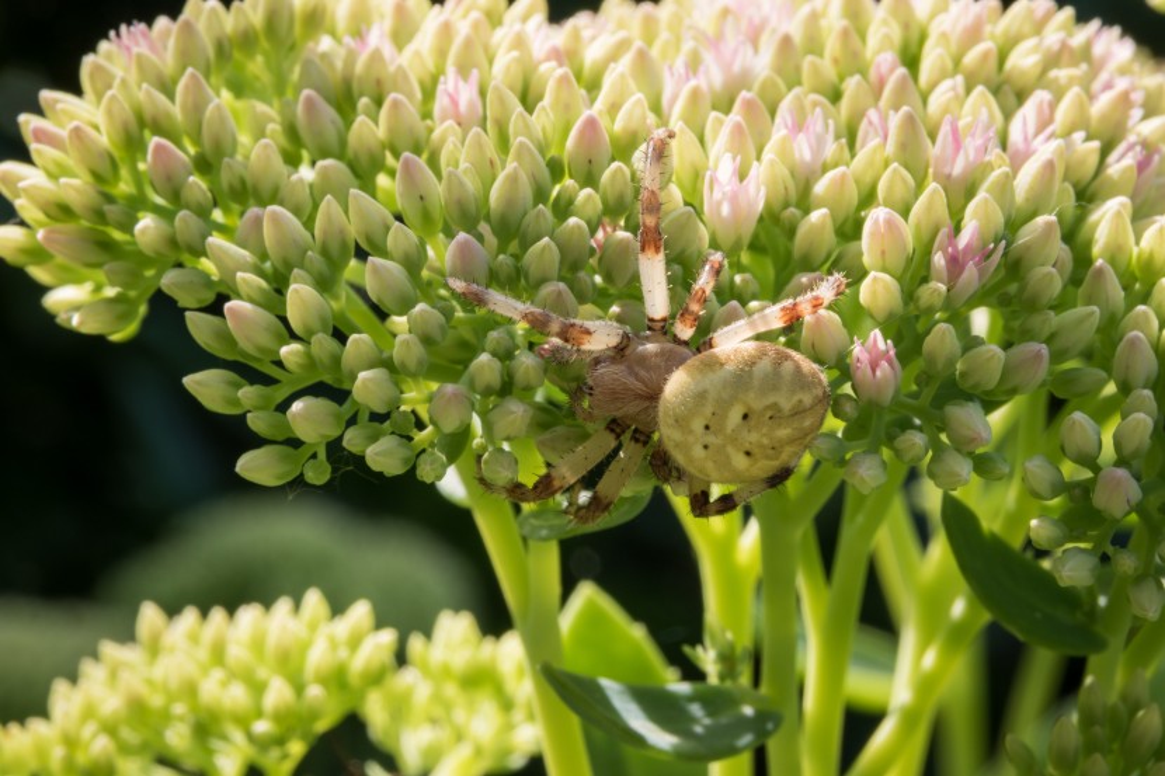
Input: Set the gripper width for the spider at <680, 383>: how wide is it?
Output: about 2.4 centimetres
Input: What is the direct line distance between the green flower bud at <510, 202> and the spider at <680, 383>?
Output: about 1.5 centimetres
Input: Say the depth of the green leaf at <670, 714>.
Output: about 14.8 centimetres
